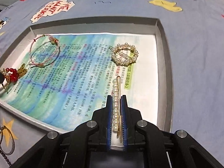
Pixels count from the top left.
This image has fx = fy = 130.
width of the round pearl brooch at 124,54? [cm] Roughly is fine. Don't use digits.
Four centimetres
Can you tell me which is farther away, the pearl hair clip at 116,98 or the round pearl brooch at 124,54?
The round pearl brooch
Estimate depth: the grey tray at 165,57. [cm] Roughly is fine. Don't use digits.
Fifteen centimetres
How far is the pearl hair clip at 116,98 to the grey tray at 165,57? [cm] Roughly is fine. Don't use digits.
Eight centimetres
